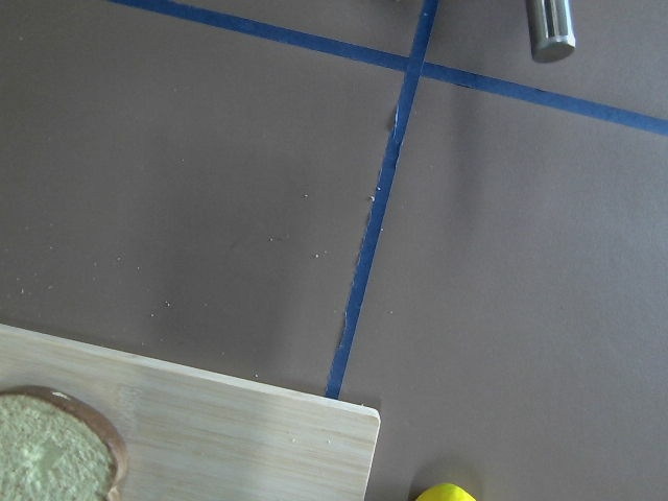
The spot at pixel (135, 229) sits 13.6 inches from the camera.
The spot at pixel (404, 414) sits 13.6 inches from the camera.
The spot at pixel (605, 451) sits 13.6 inches from the camera.
The spot at pixel (529, 320) sits 13.5 inches from the camera.
The spot at pixel (582, 200) sits 13.4 inches from the camera.
The spot at pixel (493, 486) sits 13.7 inches from the camera.
